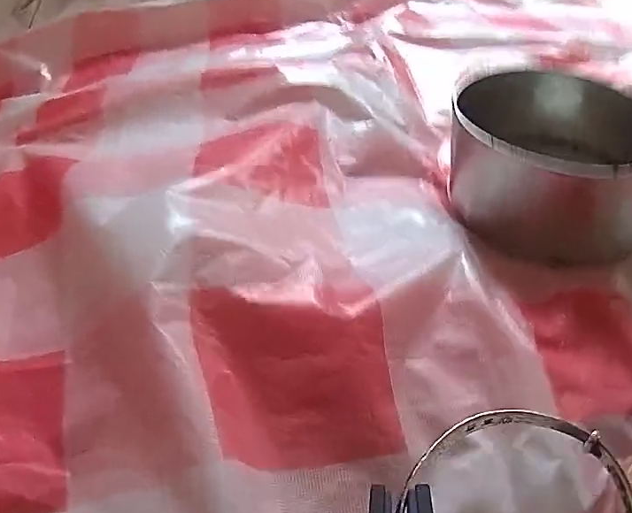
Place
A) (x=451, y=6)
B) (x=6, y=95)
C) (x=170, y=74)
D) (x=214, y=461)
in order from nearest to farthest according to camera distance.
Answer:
(x=214, y=461), (x=170, y=74), (x=6, y=95), (x=451, y=6)

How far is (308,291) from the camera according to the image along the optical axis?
0.17 m

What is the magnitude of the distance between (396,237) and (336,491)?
101mm

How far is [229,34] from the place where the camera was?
40.8 centimetres

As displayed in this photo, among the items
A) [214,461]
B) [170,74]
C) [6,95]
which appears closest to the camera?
[214,461]

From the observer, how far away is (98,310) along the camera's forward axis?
0.539 ft

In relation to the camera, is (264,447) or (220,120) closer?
(264,447)

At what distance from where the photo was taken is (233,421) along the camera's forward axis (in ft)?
0.45

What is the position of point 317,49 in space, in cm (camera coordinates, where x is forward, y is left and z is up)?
(34.8, 0.2, 14.0)

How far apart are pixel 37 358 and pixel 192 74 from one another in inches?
7.45

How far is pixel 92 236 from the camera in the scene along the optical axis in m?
0.18

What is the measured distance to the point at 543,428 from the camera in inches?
5.66

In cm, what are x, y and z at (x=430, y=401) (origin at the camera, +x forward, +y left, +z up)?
(14.9, -3.3, -4.1)

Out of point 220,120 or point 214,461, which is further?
point 220,120

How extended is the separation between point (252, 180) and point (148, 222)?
0.05m

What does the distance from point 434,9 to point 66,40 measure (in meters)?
0.30

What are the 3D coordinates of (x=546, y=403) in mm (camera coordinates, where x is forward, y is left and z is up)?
(150, -69, -43)

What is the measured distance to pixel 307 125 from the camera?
0.861ft

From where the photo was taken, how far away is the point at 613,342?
170 mm

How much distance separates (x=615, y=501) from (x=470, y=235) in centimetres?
12.2

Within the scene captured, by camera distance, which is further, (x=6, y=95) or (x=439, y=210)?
(x=6, y=95)

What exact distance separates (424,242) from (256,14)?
0.998 feet

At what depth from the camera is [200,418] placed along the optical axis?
0.14 m
